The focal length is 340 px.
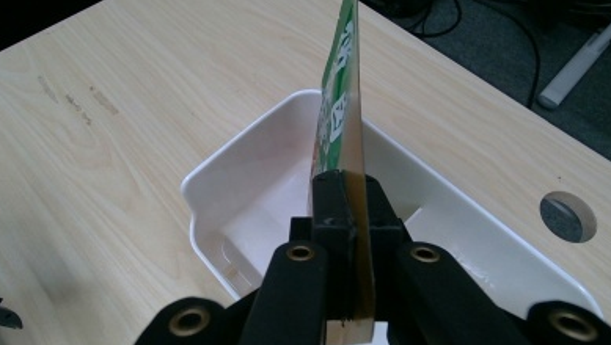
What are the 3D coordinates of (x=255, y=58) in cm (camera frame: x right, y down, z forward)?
(-5.7, -12.9, 38.7)

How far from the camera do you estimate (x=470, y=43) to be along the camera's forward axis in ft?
4.382

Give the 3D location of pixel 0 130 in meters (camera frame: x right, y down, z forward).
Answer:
(-0.304, -0.041, 0.340)

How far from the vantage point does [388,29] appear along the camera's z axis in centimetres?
41.3

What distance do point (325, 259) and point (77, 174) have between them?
0.333 m

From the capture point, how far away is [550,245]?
0.295 meters

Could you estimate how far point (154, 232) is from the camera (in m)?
0.295

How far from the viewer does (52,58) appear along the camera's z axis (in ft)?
1.255

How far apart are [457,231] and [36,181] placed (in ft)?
1.201

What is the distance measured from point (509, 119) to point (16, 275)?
477 mm

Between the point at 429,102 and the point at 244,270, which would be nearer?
the point at 244,270

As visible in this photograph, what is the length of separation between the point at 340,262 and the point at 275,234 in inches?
8.78

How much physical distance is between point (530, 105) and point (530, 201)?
1.092m

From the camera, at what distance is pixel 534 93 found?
1.224 m

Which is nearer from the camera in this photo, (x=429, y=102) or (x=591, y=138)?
(x=429, y=102)

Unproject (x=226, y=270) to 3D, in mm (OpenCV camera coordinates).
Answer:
(-65, 81, 281)

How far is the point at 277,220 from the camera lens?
0.302 metres

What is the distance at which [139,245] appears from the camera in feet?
0.953

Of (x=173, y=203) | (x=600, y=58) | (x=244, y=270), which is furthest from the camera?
(x=600, y=58)

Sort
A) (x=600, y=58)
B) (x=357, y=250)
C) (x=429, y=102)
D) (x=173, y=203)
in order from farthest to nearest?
(x=600, y=58), (x=429, y=102), (x=173, y=203), (x=357, y=250)

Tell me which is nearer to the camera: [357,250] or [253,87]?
[357,250]

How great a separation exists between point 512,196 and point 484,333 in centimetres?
31.3

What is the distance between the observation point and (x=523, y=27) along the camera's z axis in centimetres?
137.4
